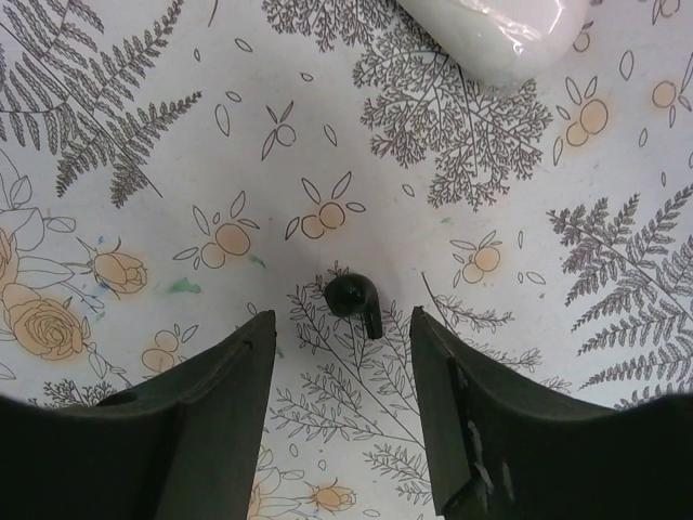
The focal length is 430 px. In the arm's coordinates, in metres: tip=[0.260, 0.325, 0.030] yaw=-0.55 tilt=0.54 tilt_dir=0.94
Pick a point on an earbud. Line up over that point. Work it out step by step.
Earbud: pixel (350, 293)
Spot straight below the gripper: (342, 312)
Gap right in the image ≈ 0.003 m
Gap up in the image ≈ 0.007 m
Image right, in the arm's axes = (cos(yaw), sin(yaw)) = (cos(-0.55), sin(-0.55)) = (0.853, -0.523)
Image up, in the arm's axes = (-sin(yaw), cos(yaw)) = (0.523, 0.853)
Move = gap right * image right + gap up * image up = 0.003 * (0.853, -0.523) + 0.007 * (0.523, 0.853) = (0.006, 0.004) m
Target = tip + move = (0.260, 0.325) + (0.006, 0.004) = (0.266, 0.329) m
Length of the move = sqrt(0.006^2 + 0.004^2) = 0.007 m
Lined up before the move (within 0.02 m)? 0.007 < 0.02, so yes
